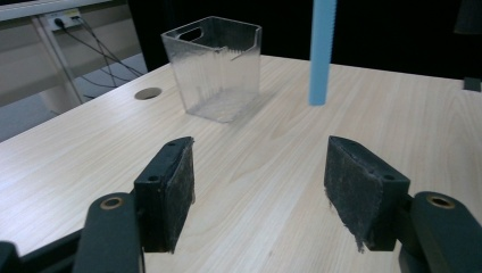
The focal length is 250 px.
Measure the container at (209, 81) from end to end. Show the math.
Physical size ≈ 15.6 cm
Edge pixels: (206, 19), (238, 115)
Apparent size = sqrt((238 - 206)^2 + (115 - 19)^2) = 101 px
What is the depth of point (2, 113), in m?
1.691
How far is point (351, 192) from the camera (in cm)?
8.3
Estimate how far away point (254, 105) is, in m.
0.387
